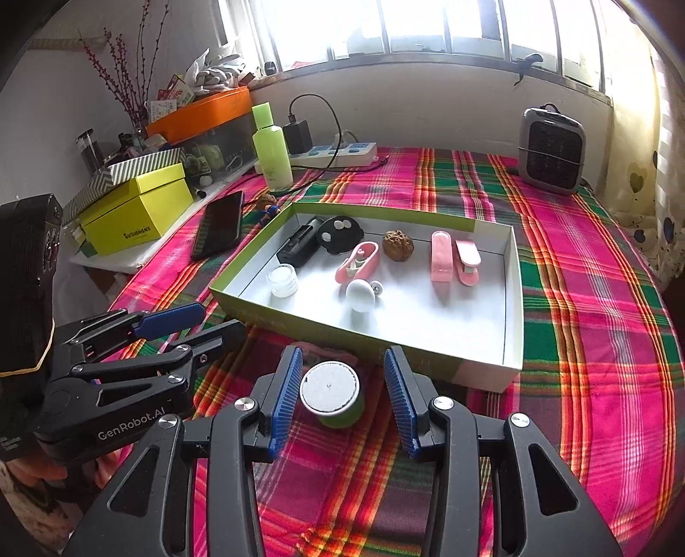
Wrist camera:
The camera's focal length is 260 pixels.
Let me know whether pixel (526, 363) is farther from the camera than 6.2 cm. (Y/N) Y
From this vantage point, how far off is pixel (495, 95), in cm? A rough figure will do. 39 cm
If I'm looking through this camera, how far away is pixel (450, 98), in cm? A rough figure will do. 44 cm
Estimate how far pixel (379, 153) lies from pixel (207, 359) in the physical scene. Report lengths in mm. 494 mm
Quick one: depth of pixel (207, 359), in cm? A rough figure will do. 13 cm
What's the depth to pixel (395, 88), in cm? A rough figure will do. 46 cm
